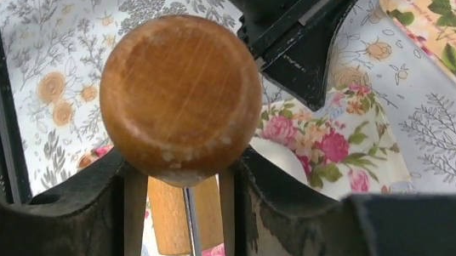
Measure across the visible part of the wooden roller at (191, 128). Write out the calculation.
Real size ≈ 3.5 cm
Endpoints: (125, 158), (260, 99)
Size in the image = sqrt((260 - 125)^2 + (158 - 99)^2) = 147 px
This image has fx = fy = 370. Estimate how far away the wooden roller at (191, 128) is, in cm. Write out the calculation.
Depth = focal length * real size / size in the image = 370 * 3.5 / 147 = 8.8 cm
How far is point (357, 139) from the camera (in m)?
0.314
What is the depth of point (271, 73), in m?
0.294
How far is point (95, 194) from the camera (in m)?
0.078
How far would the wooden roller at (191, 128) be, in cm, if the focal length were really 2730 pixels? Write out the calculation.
Depth = focal length * real size / size in the image = 2730 * 3.5 / 147 = 65.0 cm
